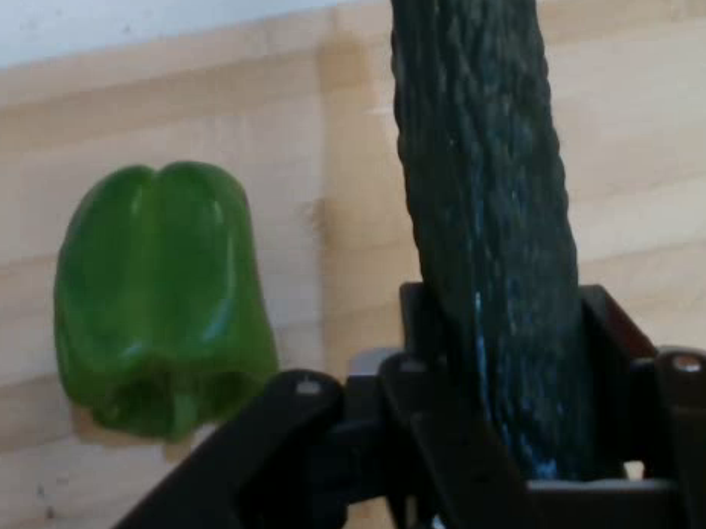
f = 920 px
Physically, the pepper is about 9.0 cm in length.
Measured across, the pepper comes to 6.3 cm.
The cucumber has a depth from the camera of 15.9 cm.
